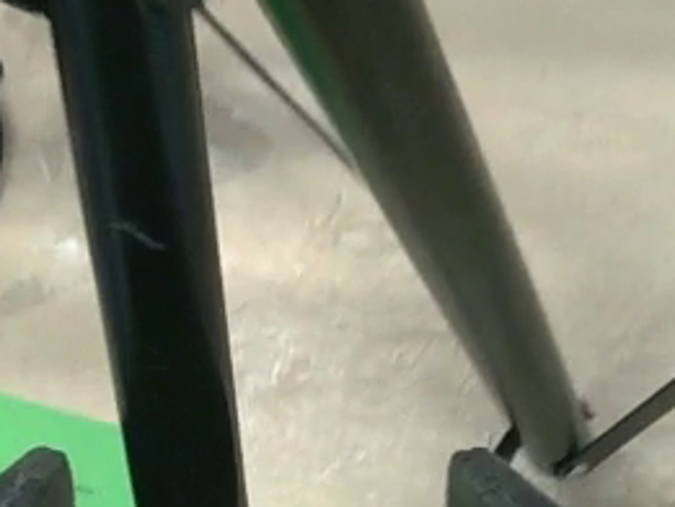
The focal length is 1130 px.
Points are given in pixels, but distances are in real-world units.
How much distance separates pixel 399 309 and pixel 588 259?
0.191 ft

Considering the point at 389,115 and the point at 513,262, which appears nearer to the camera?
the point at 389,115

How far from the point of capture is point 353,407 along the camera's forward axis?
34.0 centimetres

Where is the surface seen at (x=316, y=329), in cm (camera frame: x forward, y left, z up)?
(35.5, 0.7, -2.4)

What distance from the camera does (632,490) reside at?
303 mm

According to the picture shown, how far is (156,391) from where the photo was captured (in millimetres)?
116

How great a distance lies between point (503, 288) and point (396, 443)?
134mm

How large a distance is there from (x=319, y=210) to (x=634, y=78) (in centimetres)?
10.7

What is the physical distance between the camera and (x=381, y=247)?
0.363 meters

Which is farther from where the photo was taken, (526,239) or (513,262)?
(526,239)

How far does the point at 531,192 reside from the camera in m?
0.354

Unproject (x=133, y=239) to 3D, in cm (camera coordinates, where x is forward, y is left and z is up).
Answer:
(10.9, 2.0, 0.1)

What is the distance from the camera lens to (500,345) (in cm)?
22.2

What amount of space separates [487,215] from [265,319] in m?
0.184

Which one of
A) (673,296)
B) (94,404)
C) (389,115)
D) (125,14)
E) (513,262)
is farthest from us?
(94,404)

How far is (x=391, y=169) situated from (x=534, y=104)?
211mm

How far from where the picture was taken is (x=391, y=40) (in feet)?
0.486

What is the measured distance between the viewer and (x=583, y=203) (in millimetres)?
347

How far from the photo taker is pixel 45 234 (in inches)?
16.17

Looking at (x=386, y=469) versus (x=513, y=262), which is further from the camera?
(x=386, y=469)

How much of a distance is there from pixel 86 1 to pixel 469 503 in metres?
0.073

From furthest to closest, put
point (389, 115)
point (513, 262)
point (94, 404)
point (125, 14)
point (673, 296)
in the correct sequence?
point (94, 404) → point (673, 296) → point (513, 262) → point (389, 115) → point (125, 14)

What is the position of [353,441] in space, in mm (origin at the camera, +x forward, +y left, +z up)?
(335, -4, -56)
